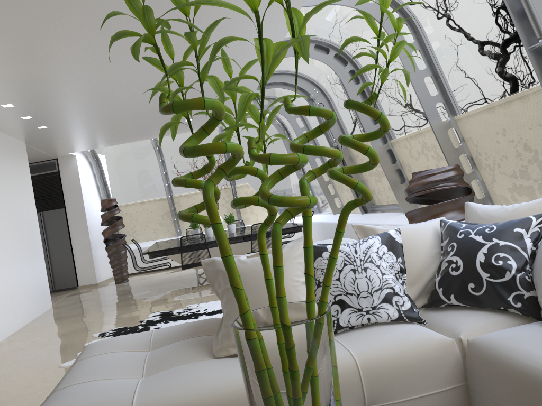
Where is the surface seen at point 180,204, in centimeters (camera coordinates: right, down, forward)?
(-219, 4, 1138)

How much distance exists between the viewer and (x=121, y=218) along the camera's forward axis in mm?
10186

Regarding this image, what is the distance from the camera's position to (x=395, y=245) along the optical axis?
99.6 inches

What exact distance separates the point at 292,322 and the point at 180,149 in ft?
1.48

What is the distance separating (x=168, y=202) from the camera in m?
11.1

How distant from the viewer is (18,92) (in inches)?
213

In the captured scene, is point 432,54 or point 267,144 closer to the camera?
point 432,54

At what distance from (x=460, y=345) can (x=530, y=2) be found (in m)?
2.46

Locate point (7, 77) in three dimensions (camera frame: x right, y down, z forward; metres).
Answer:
(-2.73, -1.31, 4.87)

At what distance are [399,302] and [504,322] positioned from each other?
46 cm

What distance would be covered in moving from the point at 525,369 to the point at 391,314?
26.6 inches

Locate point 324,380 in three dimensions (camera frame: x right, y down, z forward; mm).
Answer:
(98, 329, 867)

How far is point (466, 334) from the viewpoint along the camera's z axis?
206 cm

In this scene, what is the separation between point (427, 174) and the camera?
157 inches

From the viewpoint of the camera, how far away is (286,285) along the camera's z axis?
2295 millimetres

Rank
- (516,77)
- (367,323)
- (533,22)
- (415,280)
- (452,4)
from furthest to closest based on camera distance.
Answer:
(452,4) → (516,77) → (533,22) → (415,280) → (367,323)

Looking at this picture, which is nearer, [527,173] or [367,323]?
[367,323]

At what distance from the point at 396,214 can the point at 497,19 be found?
10.6 ft

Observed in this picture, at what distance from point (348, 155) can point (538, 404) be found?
6404mm

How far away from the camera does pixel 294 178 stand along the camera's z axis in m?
11.2

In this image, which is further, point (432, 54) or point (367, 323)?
point (432, 54)

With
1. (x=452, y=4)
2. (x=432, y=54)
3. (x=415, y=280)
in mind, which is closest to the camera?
(x=415, y=280)

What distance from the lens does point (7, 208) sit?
22.5 feet
